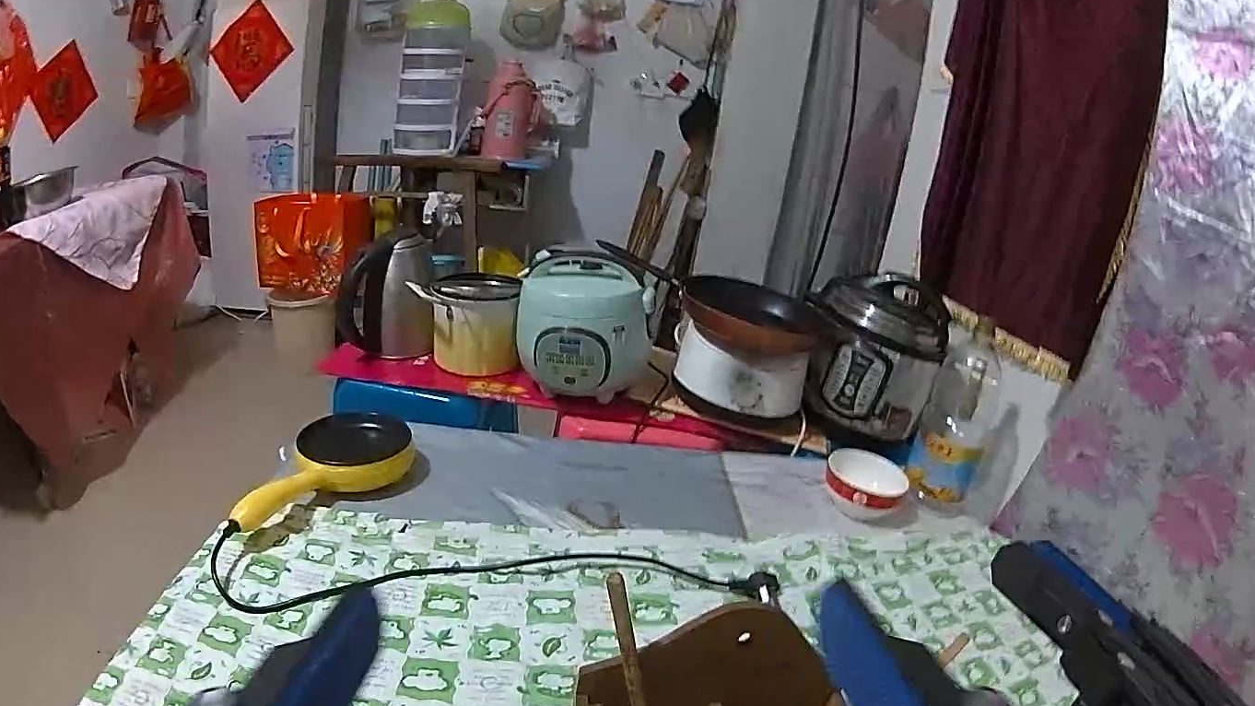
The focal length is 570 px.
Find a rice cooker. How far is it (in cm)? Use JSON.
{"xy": [580, 308], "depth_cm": 82.4}
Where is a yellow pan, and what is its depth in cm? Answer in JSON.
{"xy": [346, 453], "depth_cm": 62.5}
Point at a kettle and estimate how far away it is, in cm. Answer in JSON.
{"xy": [396, 329], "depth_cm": 95.3}
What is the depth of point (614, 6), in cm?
181.6
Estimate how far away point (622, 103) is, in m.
2.04
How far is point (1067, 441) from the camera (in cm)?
57.8
